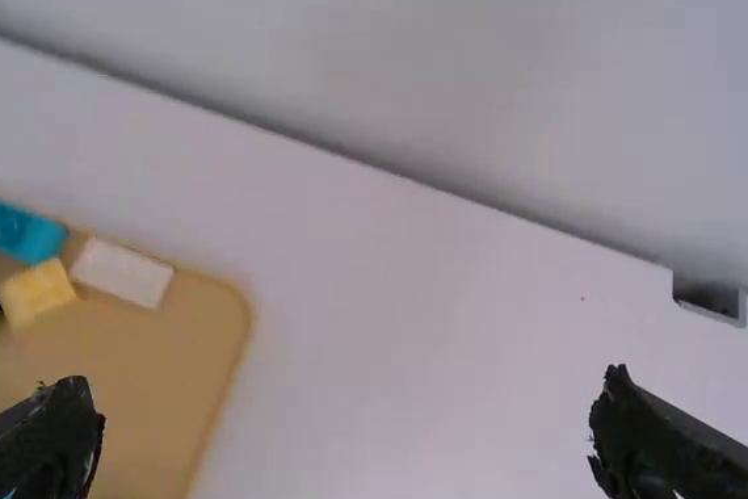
What is the lateral distance, with direction, from the gripper tips to the yellow block at (37, 292) (cm)?
Answer:
left 20.3
How far should I advance the hand so its fingertips are level with the white block at (121, 272) (cm)?
Answer:
23.9
remaining end effector advance to the yellow block at (37, 292) (cm)?
Answer:
21.5
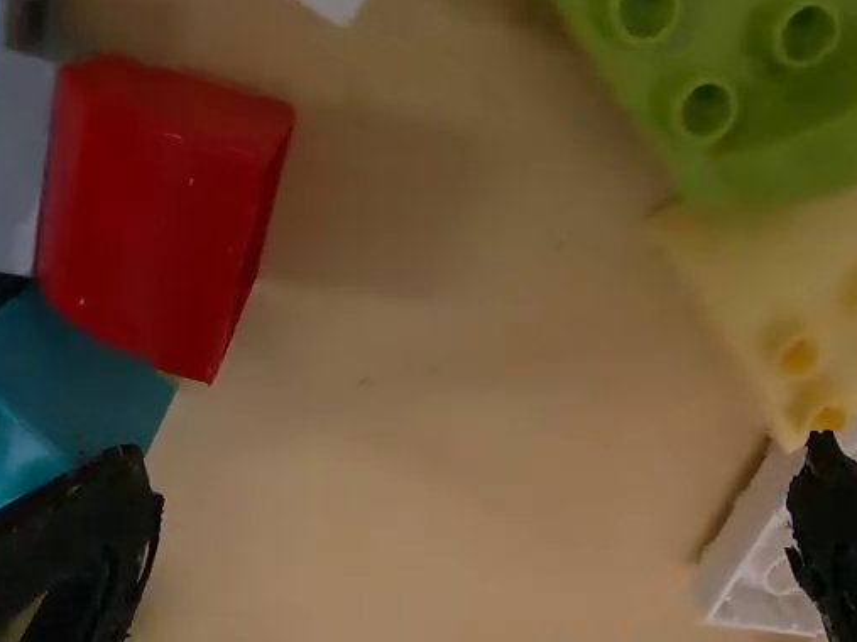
What is the lateral distance, with direction, from the gripper tips to the teal block at (48, 396) (cm)?
Answer:
left 6.0
How far should I advance the hand so its fingertips are level with the pale yellow block at (815, 301) (cm)?
Answer:
2.3
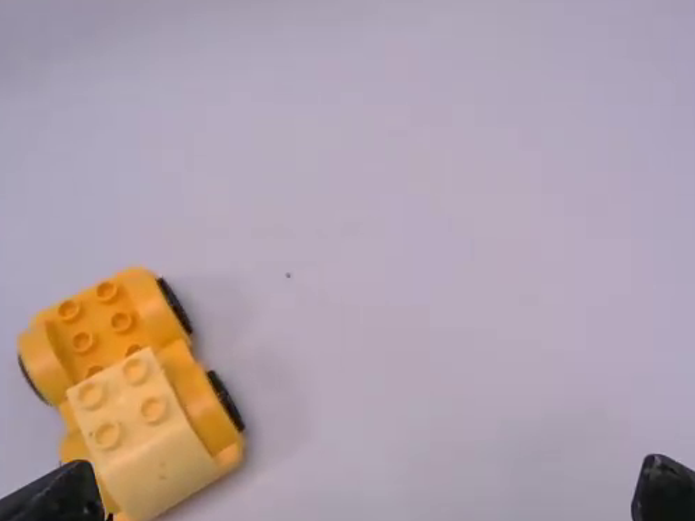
What is the lateral distance, with direction, from the gripper tips to the paler yellow block at (141, 437) (cm)?
Answer:
left 7.5
How far should I advance the hand so its fingertips are level with the paler yellow block at (141, 437) (cm)?
Answer:
7.0
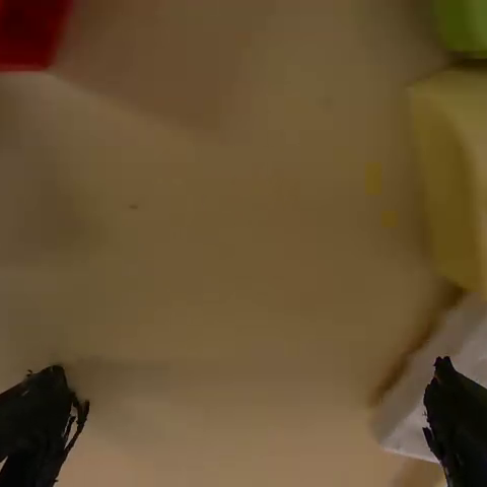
What is the lateral distance, with direction, from the gripper tips to the pale yellow block at (479, 183) (cm)?
Answer:
right 4.5
